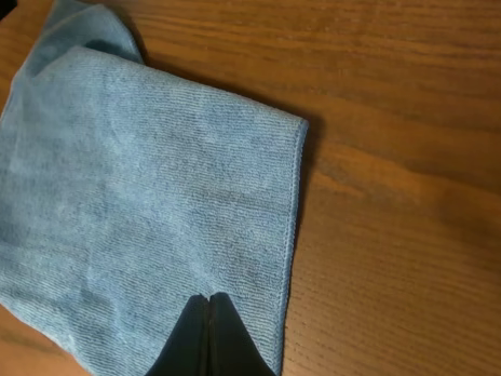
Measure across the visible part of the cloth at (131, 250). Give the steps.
Actual size: about 21.5 cm
Endpoints: (74, 354), (221, 90)
Size in pixels = sqrt((221 - 74)^2 + (354 - 90)^2) = 302 px
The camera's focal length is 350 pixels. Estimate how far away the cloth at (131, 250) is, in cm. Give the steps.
Depth = focal length * actual size / size in pixels = 350 * 21.5 / 302 = 24.9 cm
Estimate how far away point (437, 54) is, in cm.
18.1
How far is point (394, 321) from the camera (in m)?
0.175
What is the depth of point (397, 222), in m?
0.180
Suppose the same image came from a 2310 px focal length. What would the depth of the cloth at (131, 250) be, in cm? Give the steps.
Depth = focal length * actual size / size in pixels = 2310 * 21.5 / 302 = 164.5 cm
